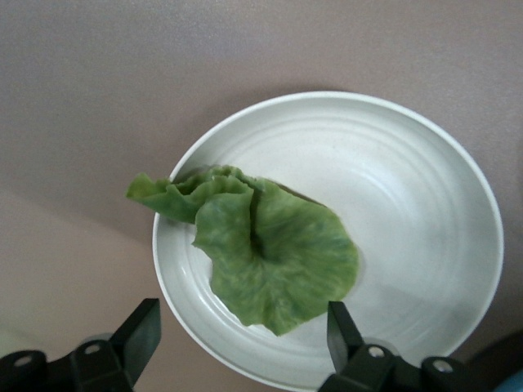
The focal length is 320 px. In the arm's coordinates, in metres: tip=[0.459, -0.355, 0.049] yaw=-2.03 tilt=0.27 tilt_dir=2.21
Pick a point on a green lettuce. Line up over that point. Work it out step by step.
Green lettuce: at (282, 252)
Going straight down, the gripper lands at: (255, 278)
Offset right in the image: about 0.016 m
Offset up in the image: about 0.017 m
Image right, in the arm's axes = (cos(yaw), sin(yaw)) = (cos(-2.03), sin(-2.03)) = (-0.443, -0.896)
Image up, in the arm's axes = (-sin(yaw), cos(yaw)) = (0.896, -0.443)
Move = offset right * image right + offset up * image up = 0.016 * (-0.443, -0.896) + 0.017 * (0.896, -0.443) = (0.008, -0.022) m
Goal = tip + move = (0.459, -0.355) + (0.008, -0.022) = (0.467, -0.377) m
Distance to move = sqrt(0.008^2 + (-0.022)^2) = 0.023 m
Lined up to begin with (within 0.02 m)? 0.023 >= 0.02, so no
